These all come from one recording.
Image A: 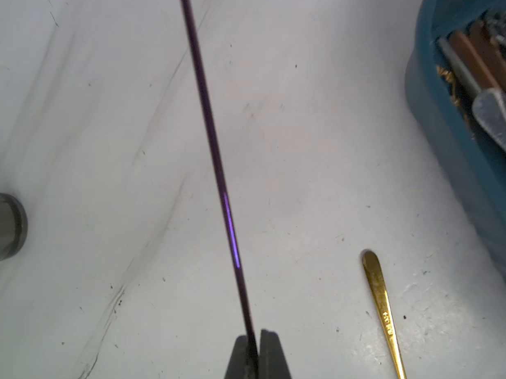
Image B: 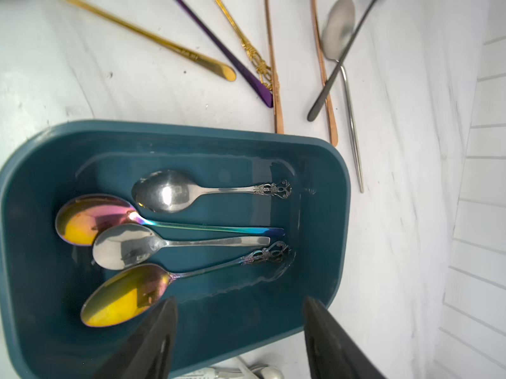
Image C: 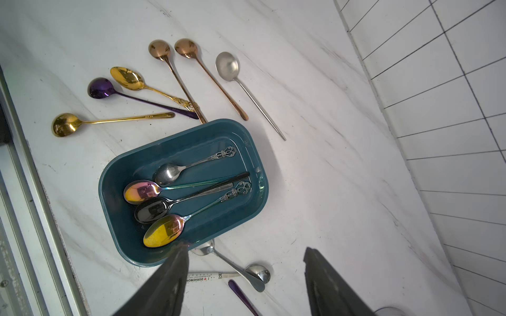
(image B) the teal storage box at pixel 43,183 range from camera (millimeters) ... 123
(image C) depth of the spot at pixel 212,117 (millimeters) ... 364
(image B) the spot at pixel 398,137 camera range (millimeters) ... 324
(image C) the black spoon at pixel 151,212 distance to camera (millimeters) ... 304
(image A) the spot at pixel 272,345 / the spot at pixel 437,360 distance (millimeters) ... 169
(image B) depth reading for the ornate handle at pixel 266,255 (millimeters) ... 242
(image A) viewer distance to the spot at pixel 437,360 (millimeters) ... 181
